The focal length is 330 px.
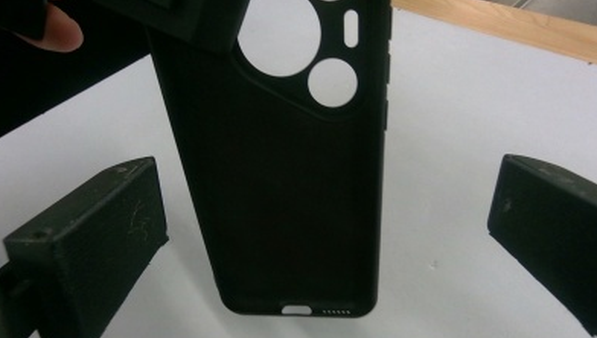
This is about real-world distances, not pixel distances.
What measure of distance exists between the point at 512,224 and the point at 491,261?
140 millimetres

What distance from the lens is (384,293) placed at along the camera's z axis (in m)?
0.20

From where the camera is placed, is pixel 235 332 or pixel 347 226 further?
pixel 235 332

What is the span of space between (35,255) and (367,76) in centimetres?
9.6

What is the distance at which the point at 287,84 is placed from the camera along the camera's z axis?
115 mm

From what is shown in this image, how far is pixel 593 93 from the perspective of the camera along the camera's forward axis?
269 millimetres

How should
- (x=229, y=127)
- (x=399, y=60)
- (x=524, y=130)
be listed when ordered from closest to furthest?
(x=229, y=127) < (x=524, y=130) < (x=399, y=60)

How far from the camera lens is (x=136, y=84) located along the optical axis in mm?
387

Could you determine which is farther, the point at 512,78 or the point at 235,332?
the point at 512,78

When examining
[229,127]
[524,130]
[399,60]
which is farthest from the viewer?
[399,60]

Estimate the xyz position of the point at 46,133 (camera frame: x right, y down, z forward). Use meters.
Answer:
(-0.267, -0.038, 0.352)

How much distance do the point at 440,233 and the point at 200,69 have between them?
18.0 cm

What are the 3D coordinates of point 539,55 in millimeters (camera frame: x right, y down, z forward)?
(227, -107, 308)

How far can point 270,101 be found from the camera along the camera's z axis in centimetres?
11.5

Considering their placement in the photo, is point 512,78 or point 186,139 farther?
point 512,78

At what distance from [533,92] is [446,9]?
0.20m

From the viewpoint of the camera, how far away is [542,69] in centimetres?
29.6

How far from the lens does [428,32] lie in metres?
0.36

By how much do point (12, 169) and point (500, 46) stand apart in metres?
0.49

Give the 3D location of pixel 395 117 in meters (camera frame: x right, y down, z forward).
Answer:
(0.084, -0.044, 0.287)

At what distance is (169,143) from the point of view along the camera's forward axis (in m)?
0.31

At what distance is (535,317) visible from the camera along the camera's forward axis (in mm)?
177

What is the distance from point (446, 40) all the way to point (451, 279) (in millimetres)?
259
